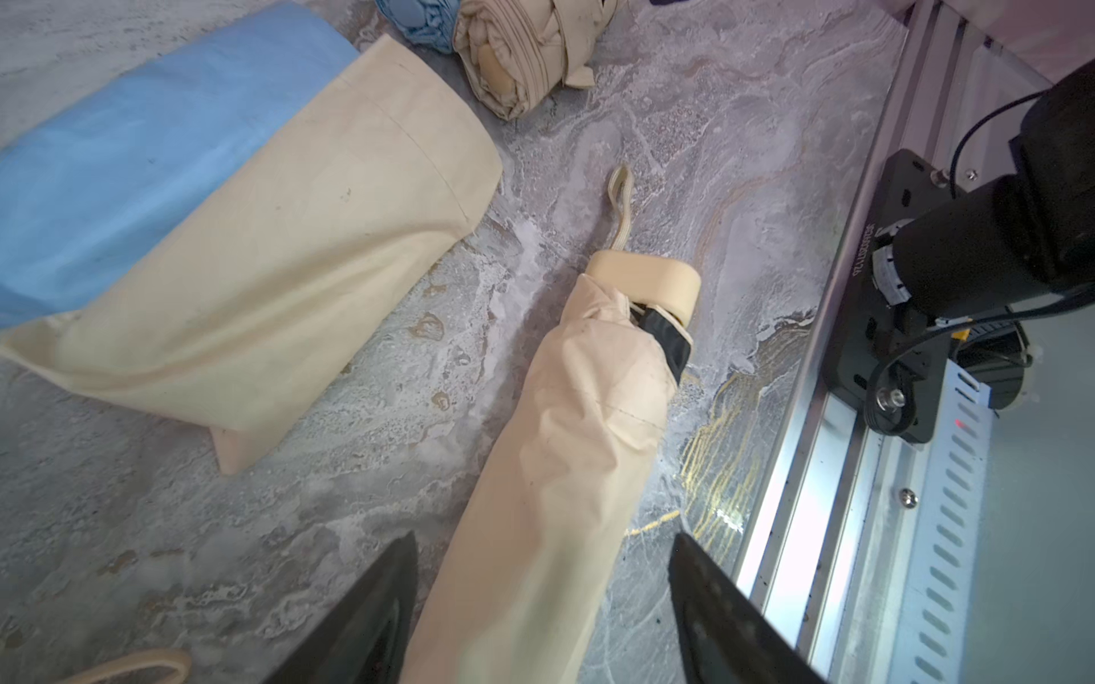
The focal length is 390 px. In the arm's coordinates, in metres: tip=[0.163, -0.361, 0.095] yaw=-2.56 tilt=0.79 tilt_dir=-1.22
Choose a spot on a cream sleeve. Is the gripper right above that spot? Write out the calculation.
Cream sleeve: pixel (551, 474)
Where the gripper would land: (520, 529)
Offset right in the image: about 0.012 m
Offset up in the image: about 0.016 m
Image right, in the arm's axes = (cos(yaw), sin(yaw)) = (cos(-2.56), sin(-2.56)) = (-0.836, -0.549)
Image up, in the arm's axes = (-sin(yaw), cos(yaw)) = (0.549, -0.836)
Move = offset right * image right + offset up * image up = 0.012 * (-0.836, -0.549) + 0.016 * (0.549, -0.836) = (-0.001, -0.020) m
Goal = tip + move = (0.163, -0.361) + (-0.001, -0.020) = (0.162, -0.381) m
Length of the move = sqrt((-0.001)^2 + (-0.020)^2) = 0.02002 m
Lined up (within 0.02 m)? 0.02002 >= 0.02, so no
